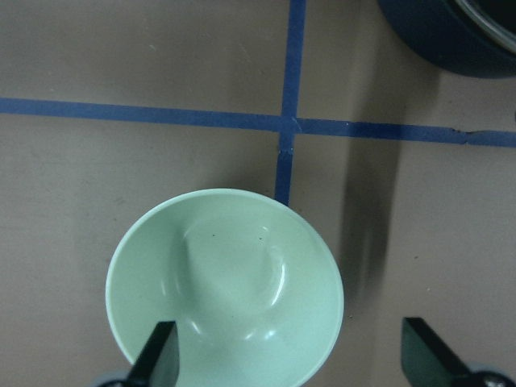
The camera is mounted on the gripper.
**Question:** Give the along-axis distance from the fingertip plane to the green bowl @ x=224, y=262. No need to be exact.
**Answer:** about 4 in

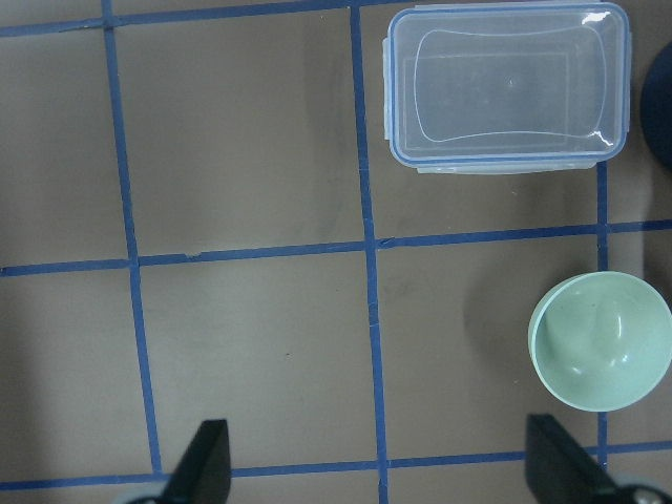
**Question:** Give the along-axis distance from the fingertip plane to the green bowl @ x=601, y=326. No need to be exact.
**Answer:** about 13 in

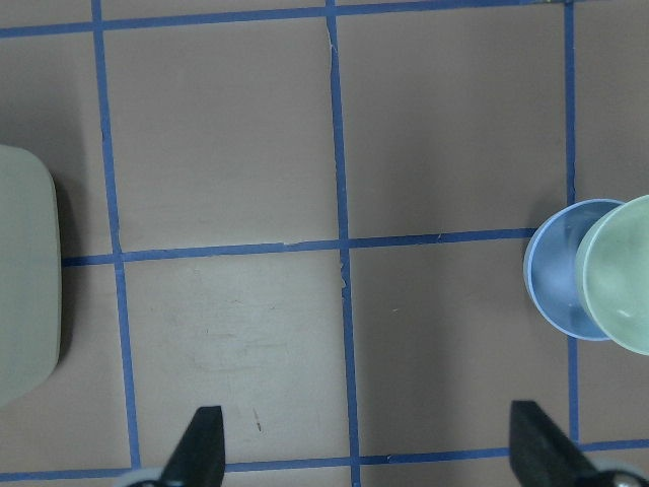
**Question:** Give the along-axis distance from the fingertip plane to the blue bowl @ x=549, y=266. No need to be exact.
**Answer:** about 13 in

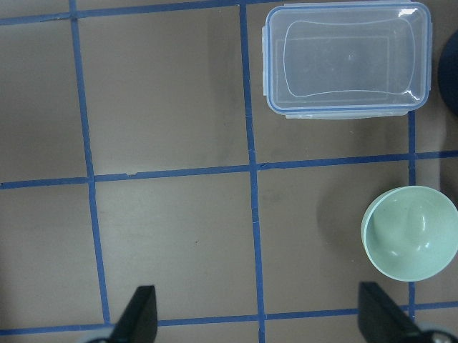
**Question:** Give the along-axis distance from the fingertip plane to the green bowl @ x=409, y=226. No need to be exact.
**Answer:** about 13 in

